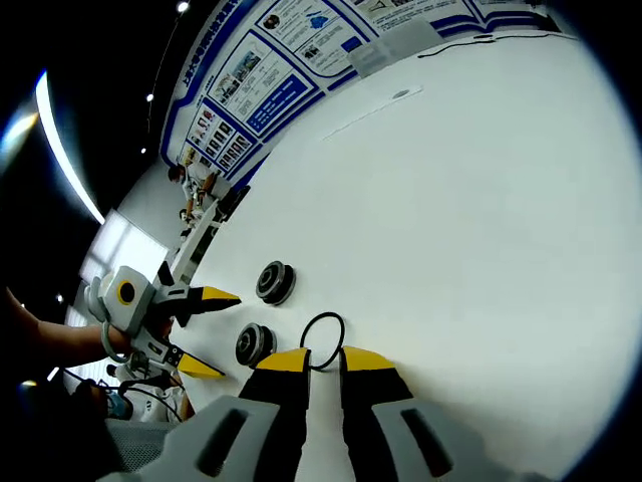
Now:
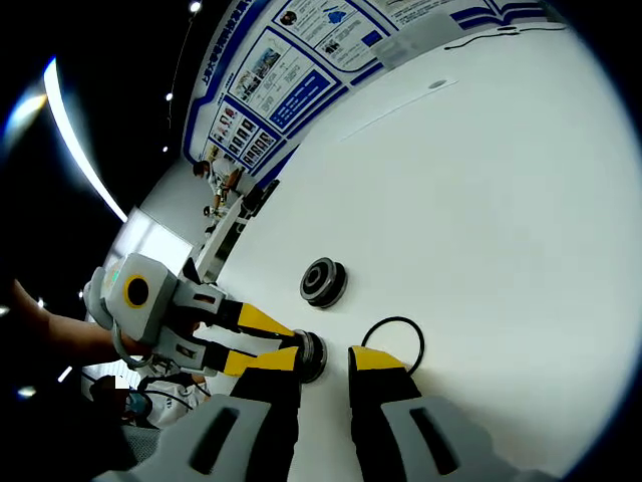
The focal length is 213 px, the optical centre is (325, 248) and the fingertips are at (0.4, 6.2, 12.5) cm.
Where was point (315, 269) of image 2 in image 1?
[268, 271]
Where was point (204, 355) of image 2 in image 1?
[166, 354]
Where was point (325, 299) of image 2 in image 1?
[276, 297]
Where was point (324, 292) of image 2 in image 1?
[274, 291]
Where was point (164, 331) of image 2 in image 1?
[142, 326]
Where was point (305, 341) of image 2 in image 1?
[257, 334]
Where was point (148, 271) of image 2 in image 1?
[135, 278]
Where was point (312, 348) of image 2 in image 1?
[262, 340]
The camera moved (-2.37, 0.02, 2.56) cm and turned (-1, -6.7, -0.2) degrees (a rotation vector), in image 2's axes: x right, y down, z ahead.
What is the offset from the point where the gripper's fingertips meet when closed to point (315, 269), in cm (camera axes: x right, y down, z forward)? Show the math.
In image 1: (268, 271)
Lens distortion: too large to triangulate
Depth ≈ 18.2 cm
Right of the camera = (x - centre x) * depth / focal length = (315 - 325) * 18.2 / 213 = -0.9 cm
Down from the camera = (y - centre y) * depth / focal length = (269 - 248) * 18.2 / 213 = 1.8 cm
From the fingertips = (right, down, depth) - fingertips = (-0.9, 1.8, 18.2) - (0.4, 6.2, 12.5) = (-1.3, -4.4, 5.7) cm
Between the fingers? no
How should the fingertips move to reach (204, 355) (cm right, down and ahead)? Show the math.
In image 1: (166, 354)
Lens distortion: too large to triangulate
Depth ≈ 13.1 cm
Right of the camera ≈ -9.4 cm
Down from the camera ≈ 8.4 cm
From the fingertips = (right, down, depth) - fingertips = (-9.4, 8.4, 13.1) - (0.4, 6.2, 12.5) = (-9.8, 2.2, 0.6) cm
Between the fingers? no
